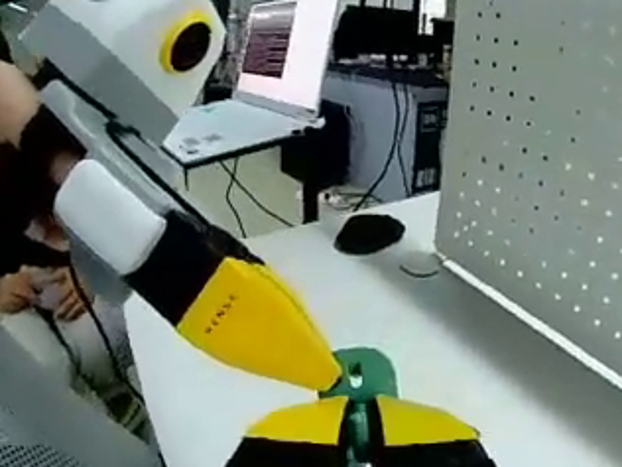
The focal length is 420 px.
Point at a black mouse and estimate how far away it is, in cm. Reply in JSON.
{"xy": [363, 235], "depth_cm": 57.2}
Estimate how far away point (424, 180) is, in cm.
252.6
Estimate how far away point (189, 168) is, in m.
0.572
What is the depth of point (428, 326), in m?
0.417
